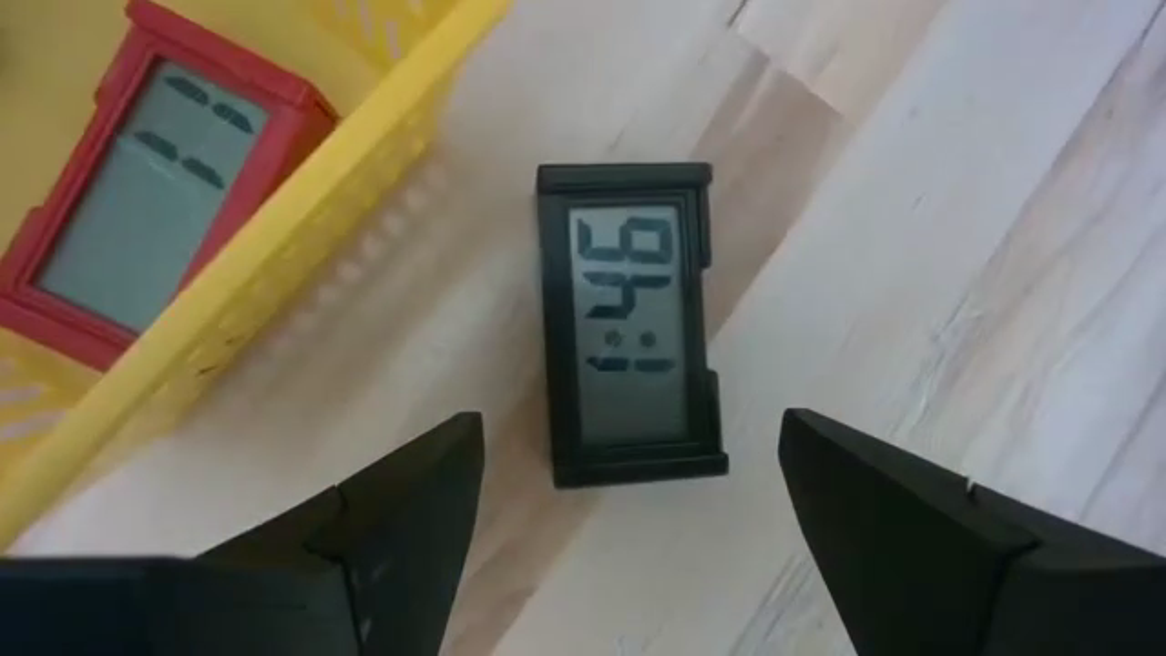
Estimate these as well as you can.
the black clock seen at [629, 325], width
Somewhere near 3 cm.

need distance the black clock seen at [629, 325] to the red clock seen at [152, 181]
I'd say 9 cm.

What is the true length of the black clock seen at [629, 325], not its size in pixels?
6 cm end to end.

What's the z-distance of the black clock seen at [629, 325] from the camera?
It's 12 cm away.

